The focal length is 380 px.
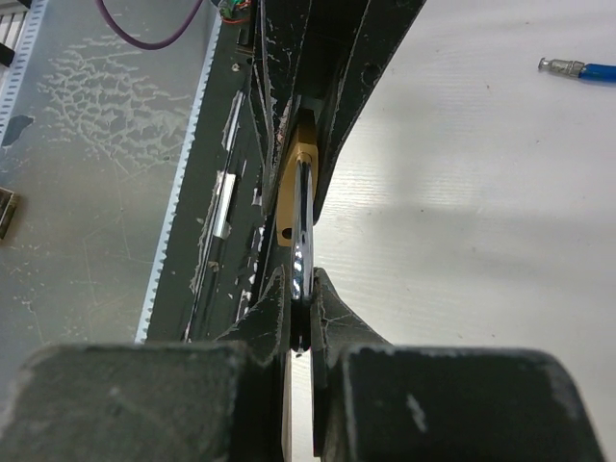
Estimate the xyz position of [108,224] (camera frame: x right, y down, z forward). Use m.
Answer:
(-0.240, -0.009, 0.450)

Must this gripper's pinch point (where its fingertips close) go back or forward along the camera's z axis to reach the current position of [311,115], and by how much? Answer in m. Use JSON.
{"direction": "forward", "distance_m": 0.032}

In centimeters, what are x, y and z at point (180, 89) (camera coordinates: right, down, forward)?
(-15.6, -17.6, 45.8)

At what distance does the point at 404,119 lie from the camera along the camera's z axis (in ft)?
1.174

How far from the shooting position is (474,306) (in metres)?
0.304

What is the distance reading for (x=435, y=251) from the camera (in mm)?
323

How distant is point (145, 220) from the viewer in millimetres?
432

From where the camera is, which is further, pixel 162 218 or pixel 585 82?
pixel 162 218

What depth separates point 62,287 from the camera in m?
0.454

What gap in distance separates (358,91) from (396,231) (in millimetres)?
192

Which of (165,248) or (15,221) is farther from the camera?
(15,221)

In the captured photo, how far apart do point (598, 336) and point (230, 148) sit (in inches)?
14.57

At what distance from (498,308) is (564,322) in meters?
0.046

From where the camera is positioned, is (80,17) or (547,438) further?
(80,17)

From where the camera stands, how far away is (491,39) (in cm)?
34.5

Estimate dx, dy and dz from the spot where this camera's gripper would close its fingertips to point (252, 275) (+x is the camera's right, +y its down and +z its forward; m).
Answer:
(-0.053, 0.027, 0.226)

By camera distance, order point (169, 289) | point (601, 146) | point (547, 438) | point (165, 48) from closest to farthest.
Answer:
point (547, 438) → point (601, 146) → point (169, 289) → point (165, 48)

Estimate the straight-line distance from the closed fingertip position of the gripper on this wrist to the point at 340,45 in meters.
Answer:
0.108

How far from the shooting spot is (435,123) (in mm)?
347

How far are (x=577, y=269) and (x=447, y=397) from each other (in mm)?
321

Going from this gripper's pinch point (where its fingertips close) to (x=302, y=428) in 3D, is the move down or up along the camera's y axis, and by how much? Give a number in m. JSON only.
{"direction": "down", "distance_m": 0.040}

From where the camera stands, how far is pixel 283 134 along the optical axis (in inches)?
6.77

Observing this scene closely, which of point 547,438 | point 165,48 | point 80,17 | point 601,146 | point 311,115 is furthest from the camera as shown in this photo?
point 80,17

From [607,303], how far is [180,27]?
54.2cm

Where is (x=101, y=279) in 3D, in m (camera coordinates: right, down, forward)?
(-0.241, 0.055, 0.436)

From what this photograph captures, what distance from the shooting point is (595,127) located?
30.2 cm

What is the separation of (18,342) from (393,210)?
1.562ft
